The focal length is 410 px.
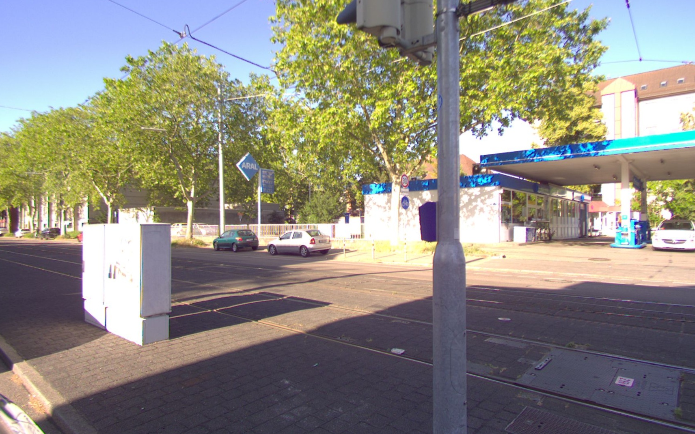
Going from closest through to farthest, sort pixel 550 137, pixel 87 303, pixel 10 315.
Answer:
pixel 10 315, pixel 87 303, pixel 550 137

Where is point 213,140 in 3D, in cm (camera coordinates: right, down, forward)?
(-1220, -679, 3677)

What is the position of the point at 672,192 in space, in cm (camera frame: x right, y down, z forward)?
(3530, -261, 4461)

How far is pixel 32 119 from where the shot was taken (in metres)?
49.6

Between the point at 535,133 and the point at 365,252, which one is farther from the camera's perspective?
the point at 535,133

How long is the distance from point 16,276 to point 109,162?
2864 centimetres

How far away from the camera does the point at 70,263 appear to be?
16.1 meters

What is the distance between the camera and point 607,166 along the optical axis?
933 inches

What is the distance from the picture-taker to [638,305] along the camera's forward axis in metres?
6.86

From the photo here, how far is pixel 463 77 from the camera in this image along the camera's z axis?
1939 millimetres

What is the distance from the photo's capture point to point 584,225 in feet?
126

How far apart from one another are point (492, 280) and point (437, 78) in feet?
32.1

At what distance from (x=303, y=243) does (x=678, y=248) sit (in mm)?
17492

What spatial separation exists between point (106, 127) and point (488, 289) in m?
26.8

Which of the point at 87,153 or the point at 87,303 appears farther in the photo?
the point at 87,153

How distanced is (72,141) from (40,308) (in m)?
37.7

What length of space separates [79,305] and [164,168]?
33.2 meters

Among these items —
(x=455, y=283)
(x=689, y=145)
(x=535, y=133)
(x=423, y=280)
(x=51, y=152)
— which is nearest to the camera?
(x=455, y=283)

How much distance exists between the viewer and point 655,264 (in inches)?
566

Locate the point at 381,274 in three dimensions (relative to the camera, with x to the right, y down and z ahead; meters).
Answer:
(1.01, 1.65, 11.94)

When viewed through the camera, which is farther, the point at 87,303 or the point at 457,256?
the point at 457,256

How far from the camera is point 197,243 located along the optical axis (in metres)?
30.8

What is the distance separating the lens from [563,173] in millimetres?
26755
